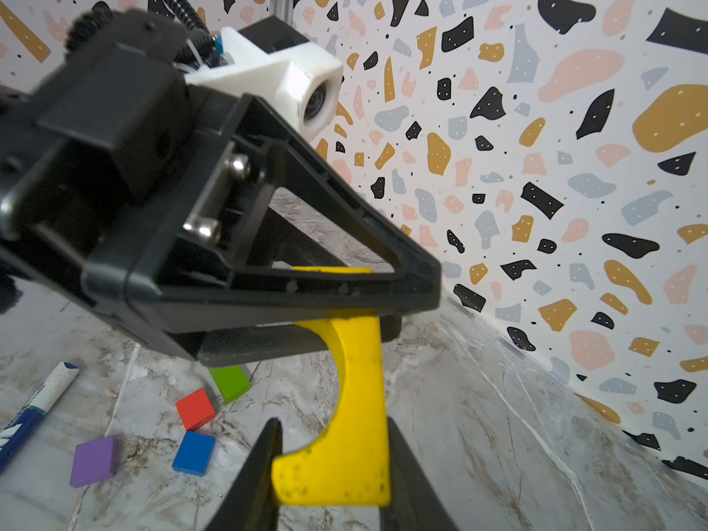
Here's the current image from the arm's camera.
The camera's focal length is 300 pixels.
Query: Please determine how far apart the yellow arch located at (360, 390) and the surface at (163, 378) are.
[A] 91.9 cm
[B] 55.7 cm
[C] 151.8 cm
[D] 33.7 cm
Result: D
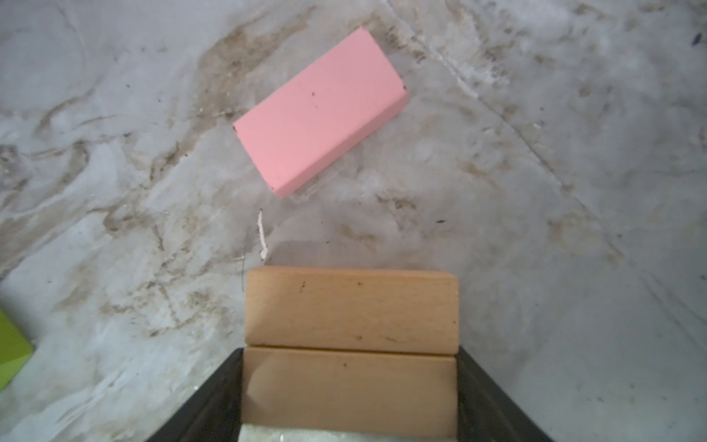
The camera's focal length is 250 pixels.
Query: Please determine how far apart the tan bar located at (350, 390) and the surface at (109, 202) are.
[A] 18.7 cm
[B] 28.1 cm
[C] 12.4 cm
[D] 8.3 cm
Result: C
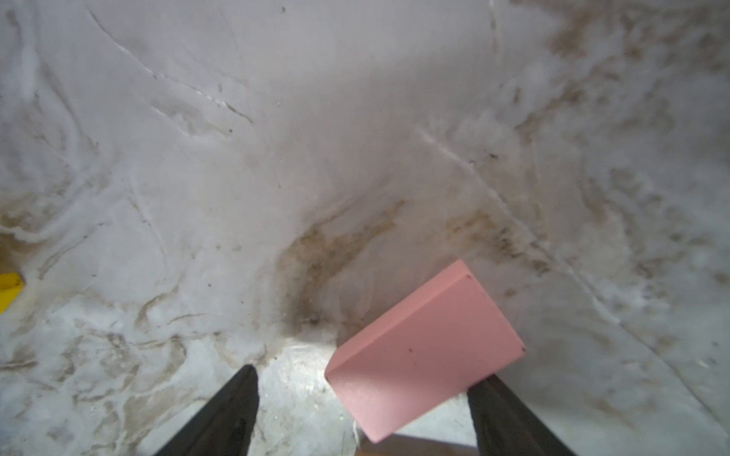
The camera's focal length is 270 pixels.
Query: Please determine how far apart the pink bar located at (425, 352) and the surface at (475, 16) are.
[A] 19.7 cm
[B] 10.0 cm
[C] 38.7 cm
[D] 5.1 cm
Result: B
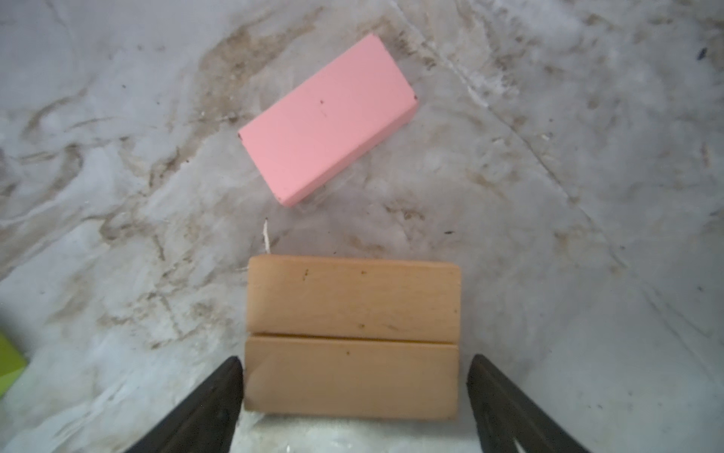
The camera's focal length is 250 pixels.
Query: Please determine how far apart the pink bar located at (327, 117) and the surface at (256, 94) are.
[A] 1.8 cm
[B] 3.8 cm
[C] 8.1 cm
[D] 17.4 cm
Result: B
